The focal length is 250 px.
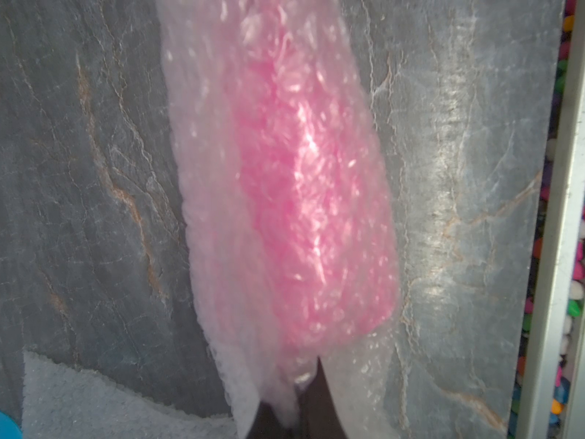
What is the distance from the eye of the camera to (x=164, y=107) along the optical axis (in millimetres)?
167

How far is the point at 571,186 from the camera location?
0.443ft

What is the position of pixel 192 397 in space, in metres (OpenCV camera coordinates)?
(-0.078, 0.131, 0.194)

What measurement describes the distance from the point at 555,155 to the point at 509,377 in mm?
123

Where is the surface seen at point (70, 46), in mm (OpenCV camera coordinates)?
(-161, -117, 175)

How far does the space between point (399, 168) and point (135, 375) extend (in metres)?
0.25

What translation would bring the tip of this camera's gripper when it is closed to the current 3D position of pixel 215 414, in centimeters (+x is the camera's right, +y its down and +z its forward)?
(-5.9, 9.2, 9.6)

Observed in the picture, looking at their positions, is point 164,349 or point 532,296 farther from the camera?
point 164,349

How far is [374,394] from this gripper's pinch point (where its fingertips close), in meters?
0.11

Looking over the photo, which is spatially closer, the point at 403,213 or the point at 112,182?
the point at 403,213

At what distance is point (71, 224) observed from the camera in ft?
0.64

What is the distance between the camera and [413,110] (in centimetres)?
14.0

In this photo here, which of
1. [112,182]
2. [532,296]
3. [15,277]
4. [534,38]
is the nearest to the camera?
[534,38]

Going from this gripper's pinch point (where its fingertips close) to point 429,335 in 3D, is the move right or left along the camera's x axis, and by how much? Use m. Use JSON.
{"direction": "right", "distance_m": 0.086}

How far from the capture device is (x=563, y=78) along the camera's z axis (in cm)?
13.2

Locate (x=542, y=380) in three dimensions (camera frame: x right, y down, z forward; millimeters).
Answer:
(150, 90, 149)

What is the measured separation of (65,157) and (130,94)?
0.07 metres

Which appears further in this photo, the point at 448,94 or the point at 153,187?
the point at 153,187

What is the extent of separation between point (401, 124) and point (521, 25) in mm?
71

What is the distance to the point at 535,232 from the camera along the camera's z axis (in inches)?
5.60

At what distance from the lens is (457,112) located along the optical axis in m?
0.14

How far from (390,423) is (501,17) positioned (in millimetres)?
233

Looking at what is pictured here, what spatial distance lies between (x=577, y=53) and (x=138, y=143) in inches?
10.40

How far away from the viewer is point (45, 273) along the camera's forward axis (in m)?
0.21

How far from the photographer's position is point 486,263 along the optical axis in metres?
0.14

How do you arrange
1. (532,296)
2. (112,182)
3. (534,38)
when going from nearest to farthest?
(534,38) < (532,296) < (112,182)

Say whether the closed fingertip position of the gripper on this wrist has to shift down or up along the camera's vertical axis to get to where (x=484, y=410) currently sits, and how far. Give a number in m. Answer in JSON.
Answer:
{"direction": "down", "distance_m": 0.061}
